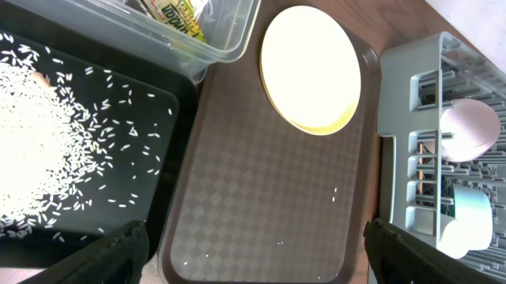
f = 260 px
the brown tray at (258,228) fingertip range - 0.246 meters.
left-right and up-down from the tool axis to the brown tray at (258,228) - 0.005 meters to the right, then 0.172 meters down.
